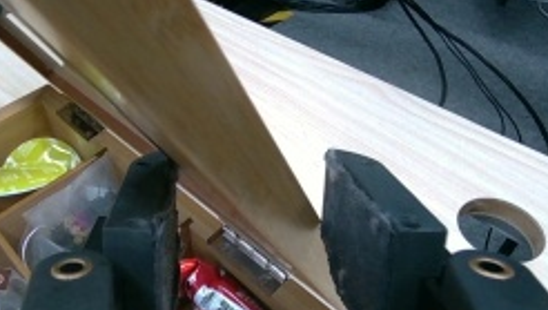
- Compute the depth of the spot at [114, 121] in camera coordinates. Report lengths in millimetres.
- 260 mm.
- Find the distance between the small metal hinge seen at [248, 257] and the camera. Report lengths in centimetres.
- 21.3 cm.
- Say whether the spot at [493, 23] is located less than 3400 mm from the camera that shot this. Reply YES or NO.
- YES.
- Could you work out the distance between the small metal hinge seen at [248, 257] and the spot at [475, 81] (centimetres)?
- 143.8 cm.
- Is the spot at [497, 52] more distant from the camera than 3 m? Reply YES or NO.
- NO.
